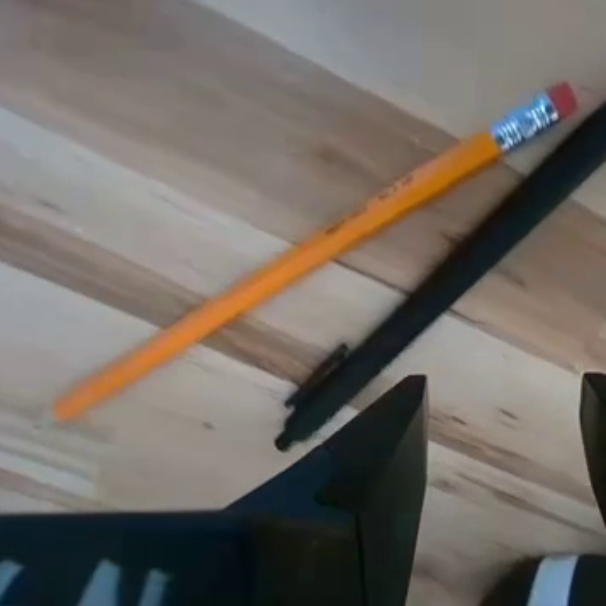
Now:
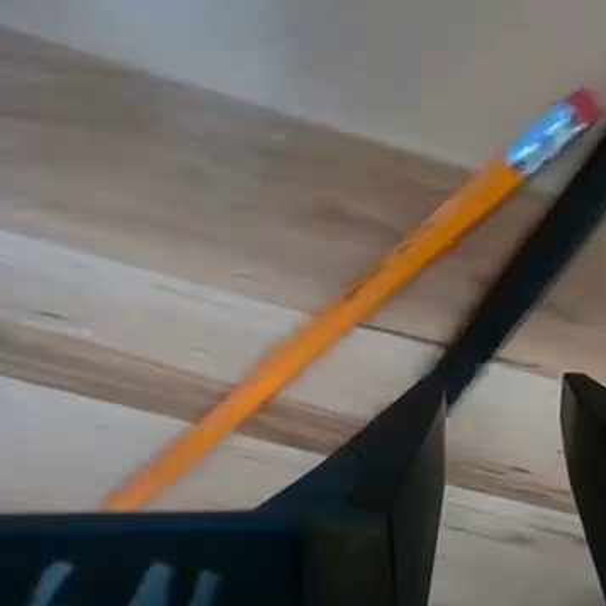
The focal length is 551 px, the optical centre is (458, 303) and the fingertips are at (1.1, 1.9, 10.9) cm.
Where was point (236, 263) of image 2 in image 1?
[231, 185]
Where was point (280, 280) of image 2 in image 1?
[270, 208]
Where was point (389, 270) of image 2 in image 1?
[368, 215]
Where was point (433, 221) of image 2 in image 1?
[415, 176]
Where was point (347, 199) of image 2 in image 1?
[342, 144]
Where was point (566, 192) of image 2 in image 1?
[535, 172]
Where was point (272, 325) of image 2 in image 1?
[254, 248]
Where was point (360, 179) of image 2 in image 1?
[357, 127]
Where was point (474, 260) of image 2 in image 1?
[444, 218]
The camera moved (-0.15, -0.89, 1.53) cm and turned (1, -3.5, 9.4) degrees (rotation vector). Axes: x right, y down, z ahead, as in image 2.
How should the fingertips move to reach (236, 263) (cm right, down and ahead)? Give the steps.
In image 1: (231, 185)
Lens distortion: small
Corrected for the turn = (231, 185) rotated by (-1, 3.5, -9.4) degrees = (255, 233)
Disparity in y = 233 - 263 = -30 px
Pixels from centre = 233 - 303 = -70 px
Depth = (focal length * move down - pixels from centre * move ahead) / disparity = (551 * (-0.89) - (-70) * 1.53) / (-30) = (-490.39 - (-107.1)) / (-30) = -383.29 / (-30) = 12.8 cm
Right of the camera = (x - centre x) * depth / focal length = (236 - 458) * 12.8 / 551 = -5.2 cm
Down from the camera = (y - centre y) * depth / focal length = (263 - 303) * 12.8 / 551 = -0.9 cm
From the fingertips = (right, down, depth) - fingertips = (-5.2, -0.9, 12.8) - (1.1, 1.9, 10.9) = (-6.3, -2.8, 1.9) cm
Between the fingers? no
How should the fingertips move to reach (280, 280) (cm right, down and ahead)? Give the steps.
In image 1: (270, 208)
Lens distortion: small
Corrected for the turn = (270, 208) rotated by (-1, 3.5, -9.4) degrees = (295, 248)
Disparity in y = 248 - 280 = -32 px
Pixels from centre = 248 - 303 = -55 px
Depth = (focal length * move down - pixels from centre * move ahead) / disparity = (551 * (-0.89) - (-55) * 1.53) / (-32) = (-490.39 - (-84.15)) / (-32) = -406.24 / (-32) = 12.7 cm
Right of the camera = (x - centre x) * depth / focal length = (280 - 458) * 12.7 / 551 = -4.1 cm
Down from the camera = (y - centre y) * depth / focal length = (280 - 303) * 12.7 / 551 = -0.5 cm
From the fingertips = (right, down, depth) - fingertips = (-4.1, -0.5, 12.7) - (1.1, 1.9, 10.9) = (-5.2, -2.4, 1.8) cm
Between the fingers? no
